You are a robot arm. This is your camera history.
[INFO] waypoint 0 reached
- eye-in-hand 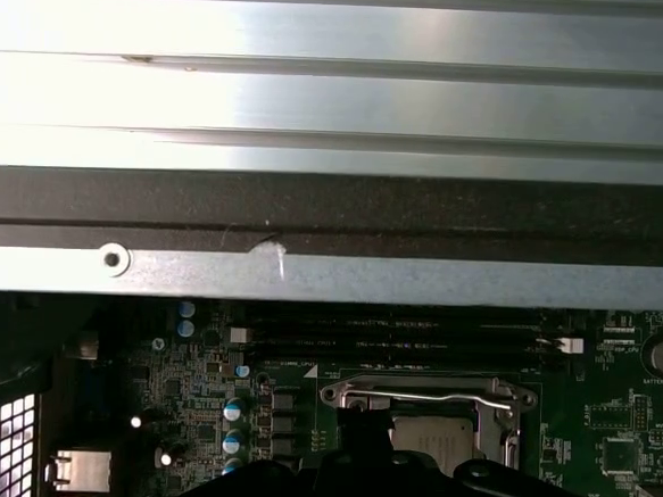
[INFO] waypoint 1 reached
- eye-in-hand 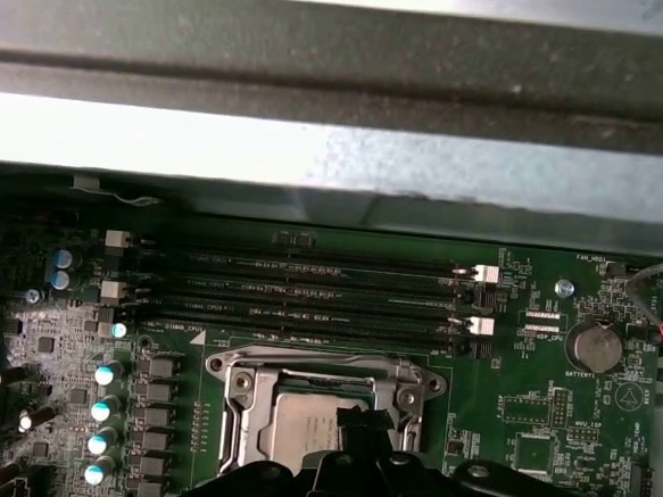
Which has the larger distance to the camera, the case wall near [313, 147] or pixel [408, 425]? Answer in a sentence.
Between the case wall near [313, 147] and pixel [408, 425], the more distant from the lens is pixel [408, 425].
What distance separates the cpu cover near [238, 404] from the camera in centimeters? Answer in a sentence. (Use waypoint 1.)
The cpu cover near [238, 404] is at a depth of 18.9 cm.
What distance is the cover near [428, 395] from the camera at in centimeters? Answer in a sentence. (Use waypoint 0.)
The cover near [428, 395] appears at a camera distance of 20.8 cm.
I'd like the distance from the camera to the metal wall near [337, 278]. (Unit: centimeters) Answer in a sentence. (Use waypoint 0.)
Relative to the camera, the metal wall near [337, 278] sits at a depth of 6.6 cm.
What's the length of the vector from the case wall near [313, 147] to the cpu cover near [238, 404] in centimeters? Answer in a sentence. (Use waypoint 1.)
The vector from the case wall near [313, 147] to the cpu cover near [238, 404] has a length of 16.6 cm.
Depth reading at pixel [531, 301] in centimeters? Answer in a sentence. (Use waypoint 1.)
The photo places pixel [531, 301] at a depth of 19.3 cm.
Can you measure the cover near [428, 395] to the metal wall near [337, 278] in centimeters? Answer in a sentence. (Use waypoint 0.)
The distance from the cover near [428, 395] to the metal wall near [337, 278] is 16.2 cm.
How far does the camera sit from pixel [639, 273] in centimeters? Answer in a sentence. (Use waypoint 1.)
The depth at pixel [639, 273] is 17.1 cm.
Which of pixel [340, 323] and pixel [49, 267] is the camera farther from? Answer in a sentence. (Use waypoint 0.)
For pixel [340, 323] versus pixel [49, 267], the deeper object is pixel [340, 323].
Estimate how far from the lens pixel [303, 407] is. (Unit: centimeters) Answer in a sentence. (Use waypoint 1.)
Pixel [303, 407] has a depth from the camera of 18.4 cm.
